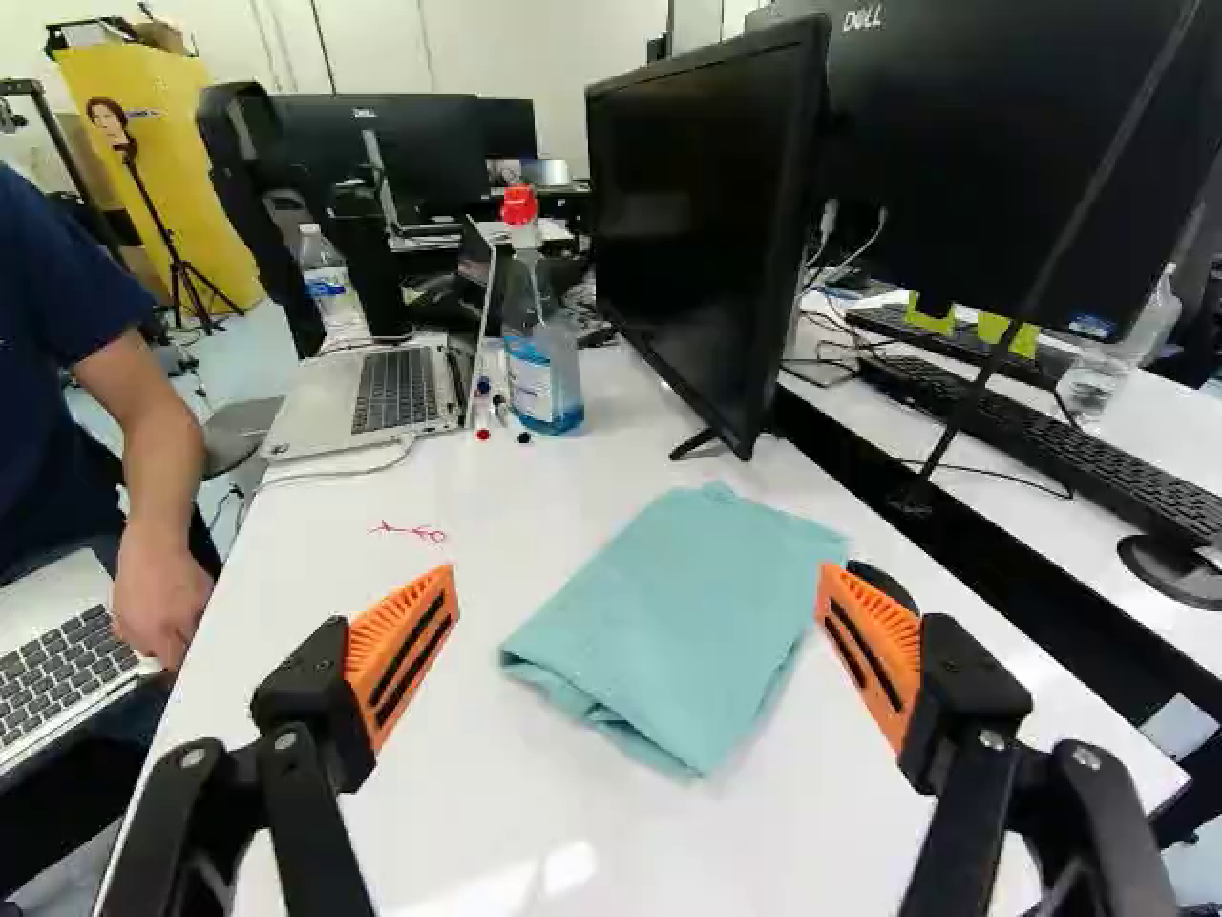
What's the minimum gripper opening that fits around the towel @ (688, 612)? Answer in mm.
Maybe 175 millimeters.
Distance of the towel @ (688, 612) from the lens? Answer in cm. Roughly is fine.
Depth: 34 centimeters.
